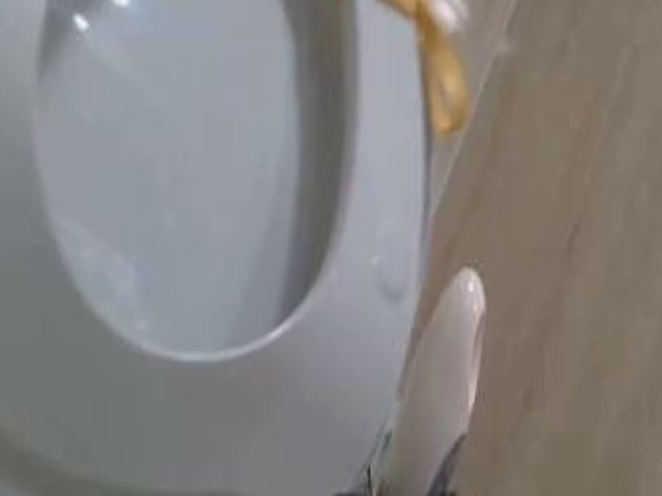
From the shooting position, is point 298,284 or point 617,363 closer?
point 298,284

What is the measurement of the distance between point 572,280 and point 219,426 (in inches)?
20.39

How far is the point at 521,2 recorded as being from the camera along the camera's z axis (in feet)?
3.520

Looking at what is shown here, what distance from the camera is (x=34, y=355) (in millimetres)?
344

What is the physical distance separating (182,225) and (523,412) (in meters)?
0.454

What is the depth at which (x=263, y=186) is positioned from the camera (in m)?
0.490

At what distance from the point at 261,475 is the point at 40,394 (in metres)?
0.132

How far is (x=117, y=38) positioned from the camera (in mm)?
431

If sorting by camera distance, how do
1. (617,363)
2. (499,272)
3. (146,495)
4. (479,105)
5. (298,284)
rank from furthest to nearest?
(479,105), (499,272), (617,363), (298,284), (146,495)

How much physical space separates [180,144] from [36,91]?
13.4cm

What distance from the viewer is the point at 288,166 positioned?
0.507 m

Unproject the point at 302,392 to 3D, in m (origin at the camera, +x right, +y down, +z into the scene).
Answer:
(-0.019, 0.068, 0.397)

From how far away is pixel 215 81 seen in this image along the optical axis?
475 mm

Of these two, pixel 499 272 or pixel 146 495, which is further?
pixel 499 272

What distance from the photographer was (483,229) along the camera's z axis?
902mm

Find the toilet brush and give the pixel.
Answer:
(440, 398)

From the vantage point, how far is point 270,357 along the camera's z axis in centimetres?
39.3

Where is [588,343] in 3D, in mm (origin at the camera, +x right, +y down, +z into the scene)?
(291, 81, 700)
